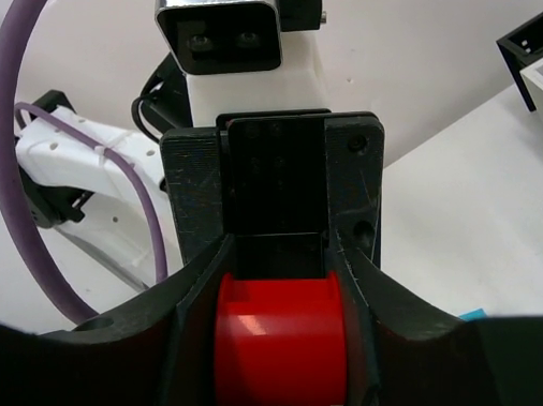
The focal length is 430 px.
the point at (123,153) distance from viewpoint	350 millimetres
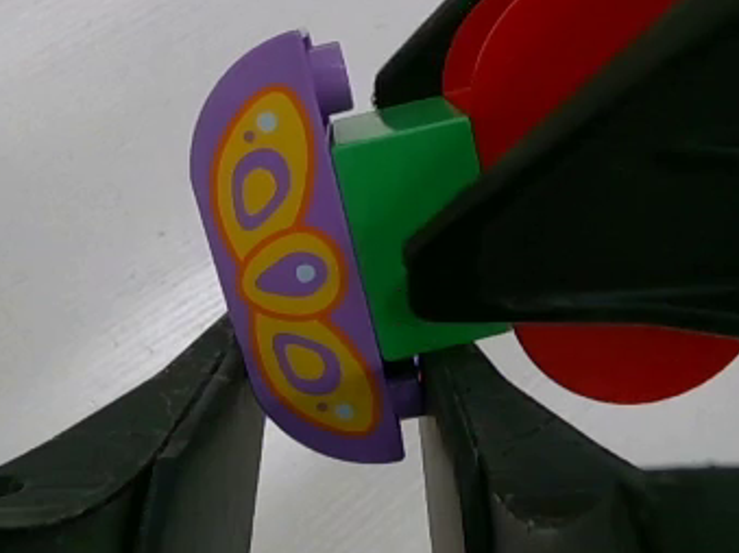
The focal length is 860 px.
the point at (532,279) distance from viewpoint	106 millimetres
